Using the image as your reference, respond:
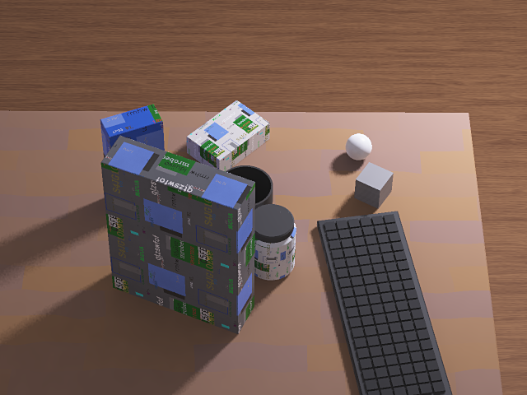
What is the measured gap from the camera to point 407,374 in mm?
2351

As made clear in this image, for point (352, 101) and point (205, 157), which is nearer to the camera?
point (205, 157)

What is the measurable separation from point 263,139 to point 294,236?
280mm

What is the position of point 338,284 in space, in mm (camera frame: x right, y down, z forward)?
(113, 132, 2461)

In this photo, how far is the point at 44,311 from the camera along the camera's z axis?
8.002ft

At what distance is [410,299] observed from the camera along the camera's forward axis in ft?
8.011

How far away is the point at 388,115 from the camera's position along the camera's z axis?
2.717m

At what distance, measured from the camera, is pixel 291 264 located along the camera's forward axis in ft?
8.110

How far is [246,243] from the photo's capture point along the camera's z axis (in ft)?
7.530

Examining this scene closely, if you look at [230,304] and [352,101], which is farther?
[352,101]

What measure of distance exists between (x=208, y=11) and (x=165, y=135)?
1.142 meters

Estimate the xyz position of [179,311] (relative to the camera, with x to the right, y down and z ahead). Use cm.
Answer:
(-12.7, 17.1, 243.8)

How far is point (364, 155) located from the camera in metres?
2.627

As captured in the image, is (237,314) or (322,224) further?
(322,224)

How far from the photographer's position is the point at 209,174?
2.243 m

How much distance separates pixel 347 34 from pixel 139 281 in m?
1.444

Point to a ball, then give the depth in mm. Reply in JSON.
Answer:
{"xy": [358, 146], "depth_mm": 2618}

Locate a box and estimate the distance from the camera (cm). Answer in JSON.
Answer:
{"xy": [228, 137], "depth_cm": 262.6}

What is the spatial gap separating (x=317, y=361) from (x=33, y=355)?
418 millimetres
